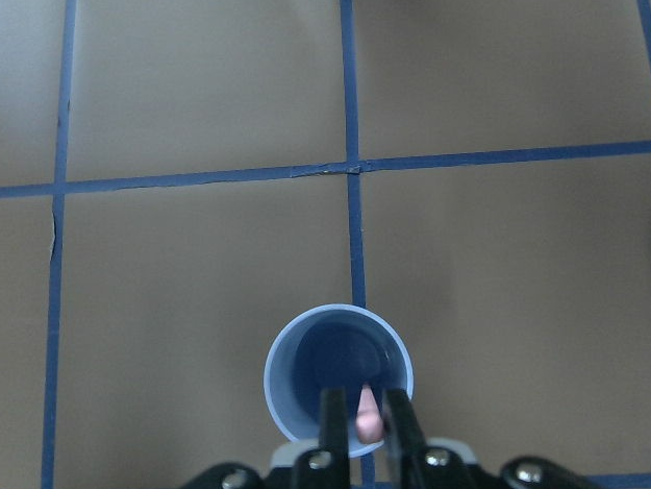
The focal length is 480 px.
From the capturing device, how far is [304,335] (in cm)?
30.2

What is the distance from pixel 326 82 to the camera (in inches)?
15.63

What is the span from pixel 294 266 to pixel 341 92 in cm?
14.7

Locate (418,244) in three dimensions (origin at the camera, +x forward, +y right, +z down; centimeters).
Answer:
(36.8, 7.0, 0.0)

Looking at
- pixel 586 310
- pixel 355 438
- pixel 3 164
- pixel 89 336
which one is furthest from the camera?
pixel 3 164

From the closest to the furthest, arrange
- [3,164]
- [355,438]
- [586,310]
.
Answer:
[355,438] → [586,310] → [3,164]

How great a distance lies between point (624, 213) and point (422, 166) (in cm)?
15.3

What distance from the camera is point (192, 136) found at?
399 millimetres

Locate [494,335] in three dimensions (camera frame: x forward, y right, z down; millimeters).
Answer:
(352, 123, 66)

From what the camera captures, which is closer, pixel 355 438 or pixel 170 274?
pixel 355 438

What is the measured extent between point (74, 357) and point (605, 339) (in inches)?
15.60

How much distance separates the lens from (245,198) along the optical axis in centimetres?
38.6

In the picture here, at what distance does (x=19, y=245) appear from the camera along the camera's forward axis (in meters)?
0.40

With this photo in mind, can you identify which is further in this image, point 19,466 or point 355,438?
point 19,466

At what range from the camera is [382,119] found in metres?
0.39

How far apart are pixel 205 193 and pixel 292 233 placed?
78 mm

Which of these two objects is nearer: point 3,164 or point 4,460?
point 4,460

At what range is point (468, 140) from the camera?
37.9 cm

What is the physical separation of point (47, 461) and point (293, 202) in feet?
0.88

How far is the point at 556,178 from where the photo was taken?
1.207ft

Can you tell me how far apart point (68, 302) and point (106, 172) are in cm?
10.9

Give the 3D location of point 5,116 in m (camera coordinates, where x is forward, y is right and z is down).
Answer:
(0.417, -0.276, -0.111)

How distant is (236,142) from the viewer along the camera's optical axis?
1.296 ft
